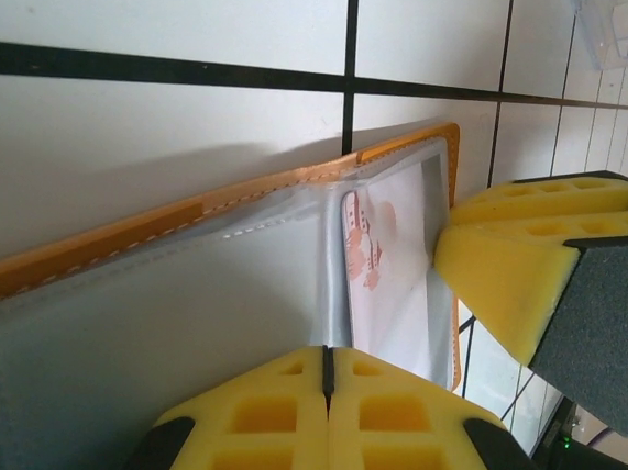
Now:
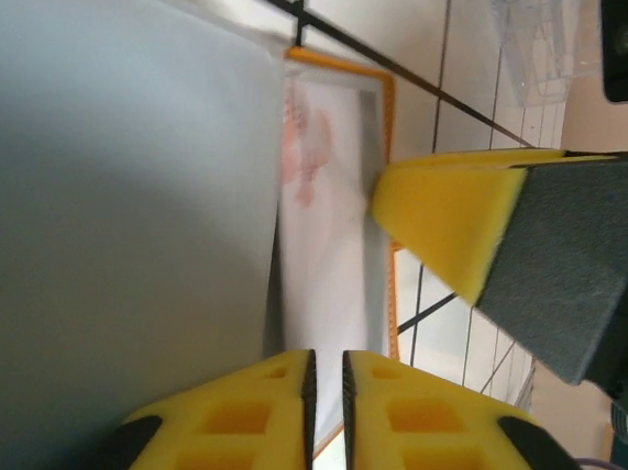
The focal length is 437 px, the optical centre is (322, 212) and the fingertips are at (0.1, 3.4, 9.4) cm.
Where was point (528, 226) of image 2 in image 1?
[581, 300]
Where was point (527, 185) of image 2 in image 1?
[579, 264]
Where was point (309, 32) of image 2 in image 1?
[357, 102]
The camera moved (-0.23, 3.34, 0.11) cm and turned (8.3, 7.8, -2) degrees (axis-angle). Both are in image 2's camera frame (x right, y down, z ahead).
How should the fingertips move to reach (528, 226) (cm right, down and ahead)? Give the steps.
In image 1: (581, 300)
Lens distortion: small
With the camera's turn undone = (581, 300) rotated by (-8.3, -7.8, 2) degrees = (511, 368)
Parallax in y = 368 - 226 = 142 px
Pixels from centre = 368 - 212 = 156 px
Depth = (focal length · move down - pixels from centre · move ahead) / parallax = (437 · 3.34 - 156 · 0.11) / 142 = (1459.58 - 17.16) / 142 = 1442.42 / 142 = 10.2 cm
Right of the camera = (x - centre x) · depth / focal length = (528 - 322) · 10.2 / 437 = 4.8 cm
Down from the camera = (y - centre y) · depth / focal length = (226 - 212) · 10.2 / 437 = 0.3 cm
Offset = (right, down, depth) - fingertips = (4.8, 0.3, 10.2) - (0.1, 3.4, 9.4) = (4.7, -3.1, 0.8) cm
Would the fingertips close on that exact spot? no
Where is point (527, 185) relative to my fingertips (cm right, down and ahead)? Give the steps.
In image 1: (579, 264)
Lens distortion: small
With the camera's turn undone = (579, 264) rotated by (-8.3, -7.8, 2) degrees = (507, 332)
Parallax in y = 332 - 185 = 147 px
Pixels from centre = 332 - 212 = 120 px
Depth = (focal length · move down - pixels from centre · move ahead) / parallax = (437 · 3.34 - 120 · 0.11) / 147 = (1459.58 - 13.2) / 147 = 1446.38 / 147 = 9.8 cm
Right of the camera = (x - centre x) · depth / focal length = (527 - 322) · 9.8 / 437 = 4.6 cm
Down from the camera = (y - centre y) · depth / focal length = (185 - 212) · 9.8 / 437 = -0.6 cm
Offset = (right, down, depth) - fingertips = (4.6, -0.6, 9.8) - (0.1, 3.4, 9.4) = (4.5, -4.0, 0.4) cm
Would the fingertips close on that exact spot? no
